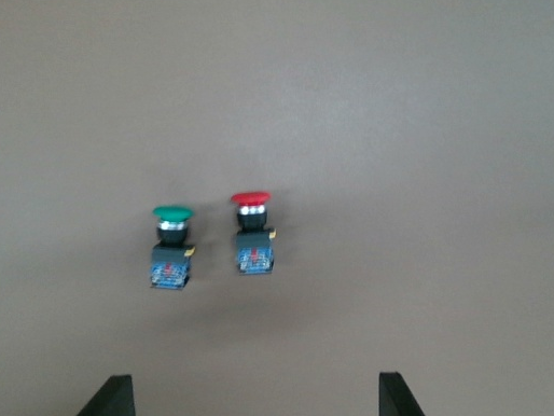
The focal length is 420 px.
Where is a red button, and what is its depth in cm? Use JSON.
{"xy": [249, 197], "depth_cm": 40.6}
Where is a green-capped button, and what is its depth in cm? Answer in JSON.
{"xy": [169, 213], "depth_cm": 40.1}
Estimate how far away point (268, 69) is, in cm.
41.1
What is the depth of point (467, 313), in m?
0.45
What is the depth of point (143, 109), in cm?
41.3
